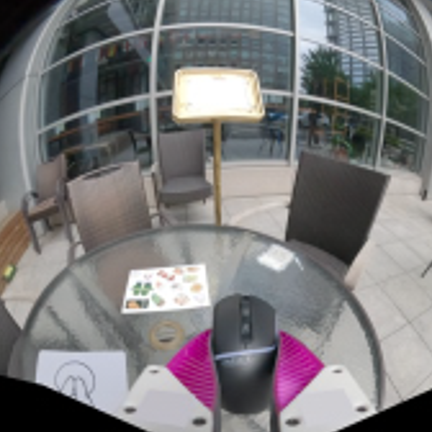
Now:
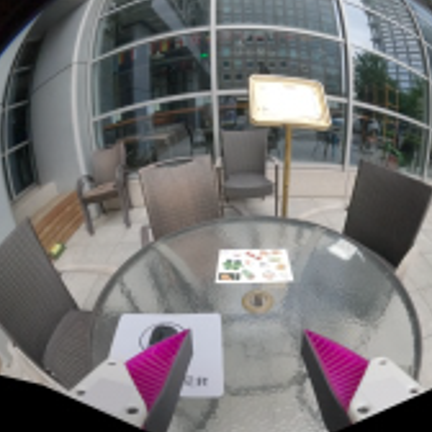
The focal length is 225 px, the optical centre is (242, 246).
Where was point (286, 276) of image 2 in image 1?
[202, 299]
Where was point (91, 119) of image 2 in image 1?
[36, 132]
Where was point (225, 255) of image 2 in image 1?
[135, 277]
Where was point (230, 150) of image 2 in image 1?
[167, 153]
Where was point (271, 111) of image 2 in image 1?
[196, 106]
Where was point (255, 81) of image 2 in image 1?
[182, 74]
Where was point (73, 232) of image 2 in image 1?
[22, 252]
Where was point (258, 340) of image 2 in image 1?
hidden
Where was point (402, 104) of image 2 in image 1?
[353, 96]
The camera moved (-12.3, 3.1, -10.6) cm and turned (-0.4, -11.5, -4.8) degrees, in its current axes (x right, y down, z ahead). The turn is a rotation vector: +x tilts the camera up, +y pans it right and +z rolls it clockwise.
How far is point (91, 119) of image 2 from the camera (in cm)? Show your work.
Match in image 1: (36, 132)
Lens distortion: too large to triangulate
Depth by eye ≈ 222.1 cm
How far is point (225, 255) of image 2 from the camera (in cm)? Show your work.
Match in image 1: (135, 277)
Lens distortion: too large to triangulate
Depth by eye ≈ 71.3 cm
